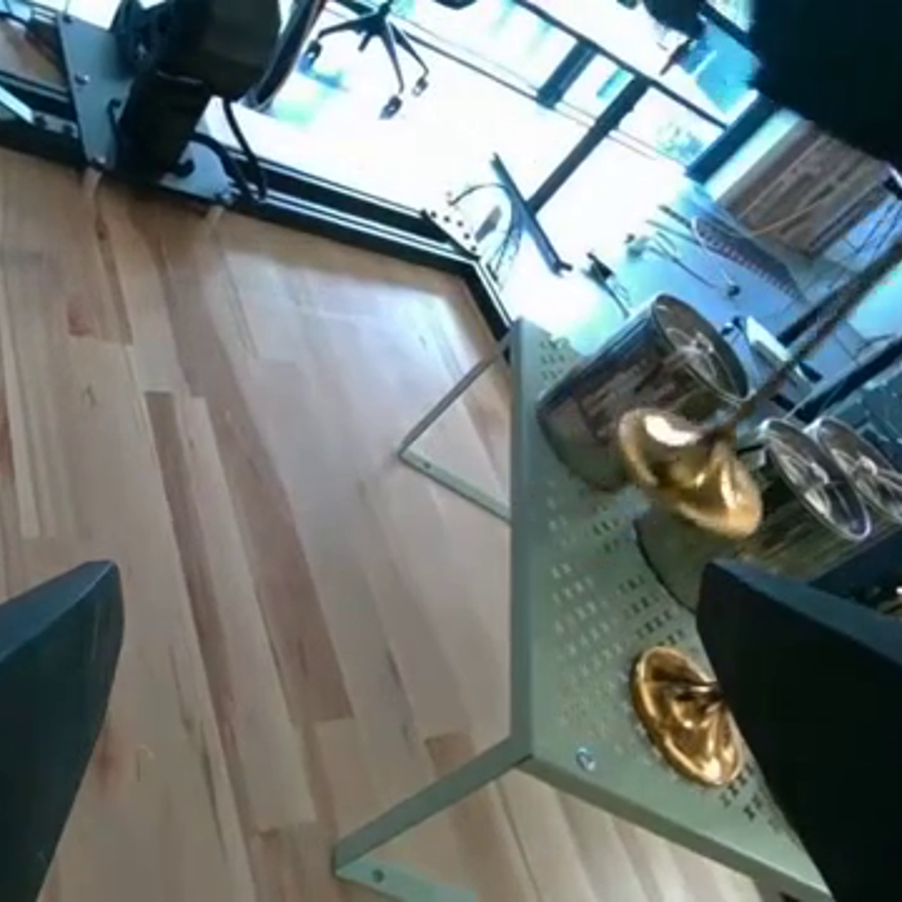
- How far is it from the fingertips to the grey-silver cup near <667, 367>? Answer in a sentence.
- The gap from the gripper tips to the grey-silver cup near <667, 367> is around 34.9 cm.
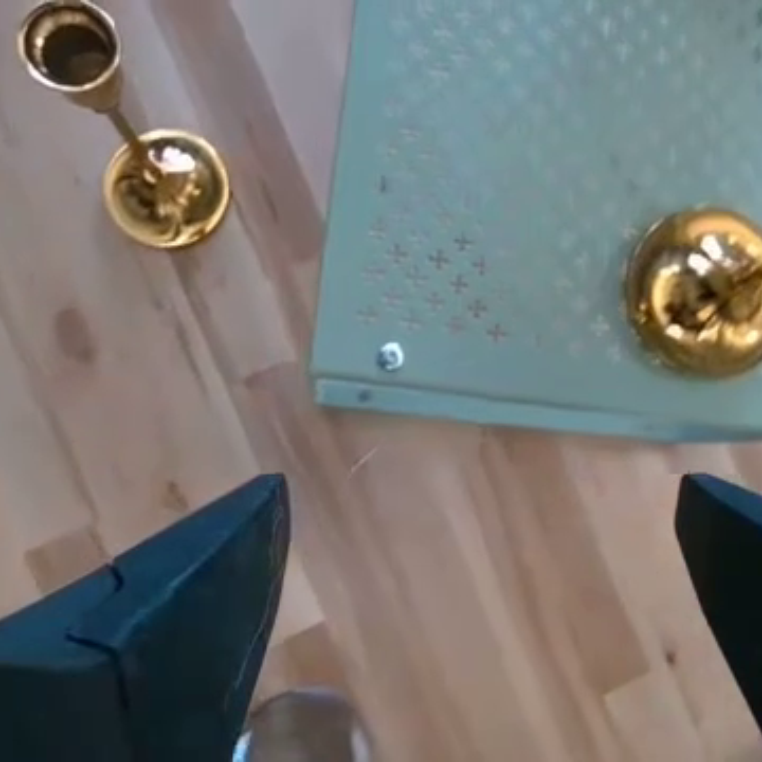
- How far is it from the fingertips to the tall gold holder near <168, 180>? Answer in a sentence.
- The gap from the gripper tips to the tall gold holder near <168, 180> is around 32.8 cm.
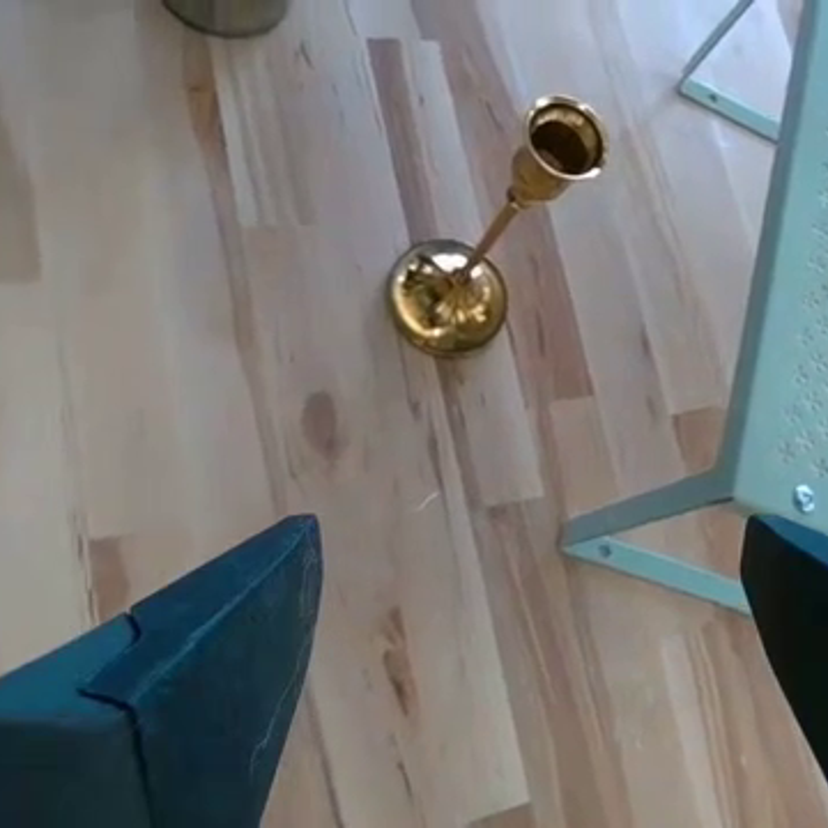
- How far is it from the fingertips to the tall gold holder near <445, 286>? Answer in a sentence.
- The gap from the gripper tips to the tall gold holder near <445, 286> is around 29.8 cm.
